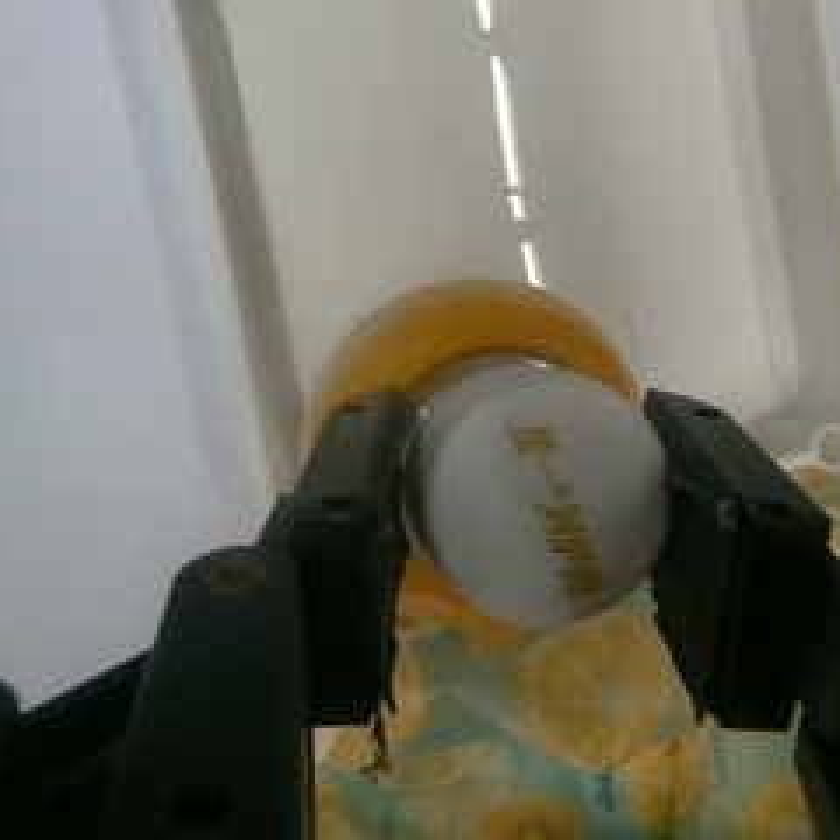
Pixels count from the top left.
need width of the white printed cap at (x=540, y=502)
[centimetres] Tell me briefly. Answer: Approximately 3.0cm.
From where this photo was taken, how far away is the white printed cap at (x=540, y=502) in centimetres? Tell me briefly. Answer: 9.0cm from the camera.
